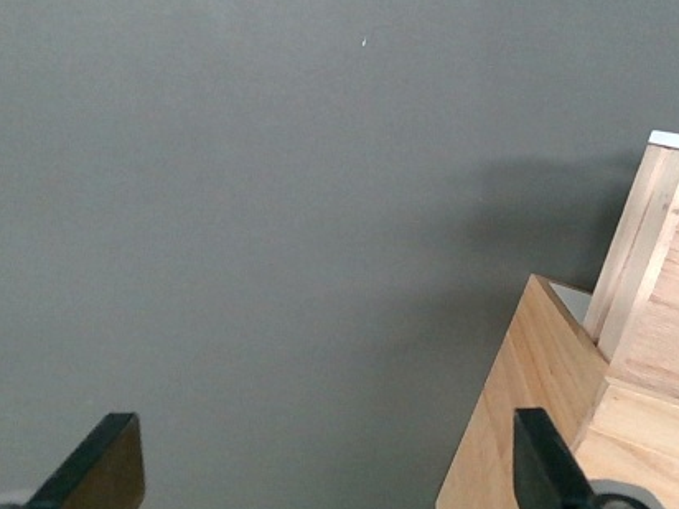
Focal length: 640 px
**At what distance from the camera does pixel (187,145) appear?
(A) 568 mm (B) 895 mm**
A

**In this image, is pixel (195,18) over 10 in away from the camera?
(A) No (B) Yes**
B

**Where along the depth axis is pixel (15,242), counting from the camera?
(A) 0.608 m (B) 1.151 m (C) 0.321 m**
A

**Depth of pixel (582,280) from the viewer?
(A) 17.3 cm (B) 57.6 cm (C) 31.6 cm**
B

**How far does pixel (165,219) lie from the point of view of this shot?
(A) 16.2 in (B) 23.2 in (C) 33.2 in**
B

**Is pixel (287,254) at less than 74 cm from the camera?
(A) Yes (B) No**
A

